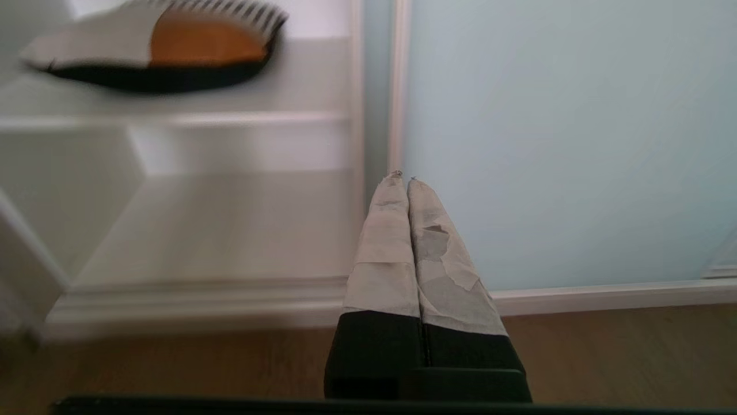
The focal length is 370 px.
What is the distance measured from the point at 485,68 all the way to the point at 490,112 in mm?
72

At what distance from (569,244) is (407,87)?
51.5 cm

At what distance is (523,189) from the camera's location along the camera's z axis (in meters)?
0.697

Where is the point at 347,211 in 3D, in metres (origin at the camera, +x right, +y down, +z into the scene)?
(-0.076, 0.006, 1.104)

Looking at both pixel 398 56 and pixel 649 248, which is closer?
pixel 398 56

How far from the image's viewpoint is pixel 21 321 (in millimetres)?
850

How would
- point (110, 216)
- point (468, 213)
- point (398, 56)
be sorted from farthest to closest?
point (110, 216), point (468, 213), point (398, 56)

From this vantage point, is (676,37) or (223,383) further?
(223,383)

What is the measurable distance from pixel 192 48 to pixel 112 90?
207mm

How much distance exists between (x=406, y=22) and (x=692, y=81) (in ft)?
1.523

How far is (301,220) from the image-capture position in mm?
1089

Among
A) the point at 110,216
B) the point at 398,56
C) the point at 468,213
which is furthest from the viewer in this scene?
the point at 110,216

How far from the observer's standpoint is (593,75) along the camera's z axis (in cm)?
56.2

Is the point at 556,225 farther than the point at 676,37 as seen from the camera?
Yes

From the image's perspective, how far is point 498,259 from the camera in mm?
825

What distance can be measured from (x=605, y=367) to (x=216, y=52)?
1.054 m

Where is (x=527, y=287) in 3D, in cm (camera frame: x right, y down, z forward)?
(37.5, 19.1, 90.0)

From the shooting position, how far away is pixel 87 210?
0.988 m

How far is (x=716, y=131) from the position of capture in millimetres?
637

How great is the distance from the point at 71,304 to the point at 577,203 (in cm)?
119.4

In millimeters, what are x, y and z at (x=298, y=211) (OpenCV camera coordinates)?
(-224, 7, 1118)

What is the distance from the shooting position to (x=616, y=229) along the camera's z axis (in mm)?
786

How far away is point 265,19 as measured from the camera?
87.3cm
